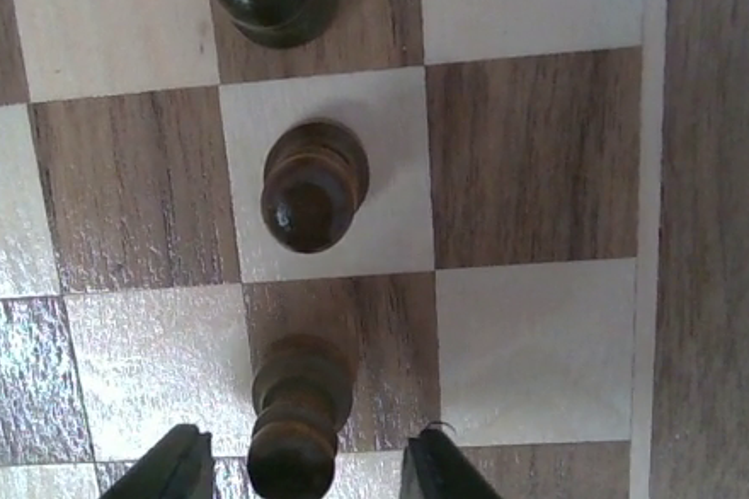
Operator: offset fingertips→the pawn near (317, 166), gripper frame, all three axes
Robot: That's 0.0 inches to the right, 1.8 inches up and 0.0 inches back.
